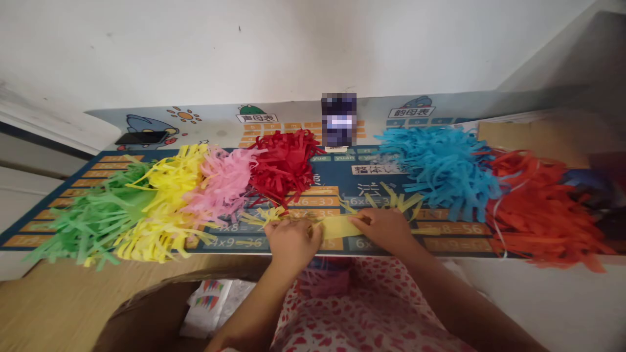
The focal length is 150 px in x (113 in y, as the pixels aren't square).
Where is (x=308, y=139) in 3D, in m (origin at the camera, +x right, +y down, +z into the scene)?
(-0.027, -0.144, 0.461)

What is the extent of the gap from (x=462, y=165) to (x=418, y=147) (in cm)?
12.0

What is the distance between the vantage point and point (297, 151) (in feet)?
1.519

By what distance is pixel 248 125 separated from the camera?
54.4 centimetres

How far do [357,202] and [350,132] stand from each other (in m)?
0.266

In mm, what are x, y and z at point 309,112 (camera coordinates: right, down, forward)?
(-23, -266, 485)

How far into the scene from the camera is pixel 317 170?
431 millimetres

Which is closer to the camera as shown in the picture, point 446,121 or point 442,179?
point 442,179

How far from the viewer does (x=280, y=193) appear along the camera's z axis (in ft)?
1.175

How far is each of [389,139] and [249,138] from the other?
452 millimetres

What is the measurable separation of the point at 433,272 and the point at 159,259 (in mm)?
500

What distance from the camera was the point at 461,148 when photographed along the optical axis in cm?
38.2

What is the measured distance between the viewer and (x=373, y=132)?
50.5cm

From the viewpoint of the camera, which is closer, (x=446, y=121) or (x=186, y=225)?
(x=186, y=225)

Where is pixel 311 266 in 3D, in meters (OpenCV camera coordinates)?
(-0.014, 0.325, 0.415)

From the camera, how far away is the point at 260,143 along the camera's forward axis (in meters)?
0.475

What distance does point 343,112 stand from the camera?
37.4 cm

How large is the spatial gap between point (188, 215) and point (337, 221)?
0.334m

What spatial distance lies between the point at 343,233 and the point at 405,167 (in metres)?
0.276

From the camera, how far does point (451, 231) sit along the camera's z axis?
1.040ft
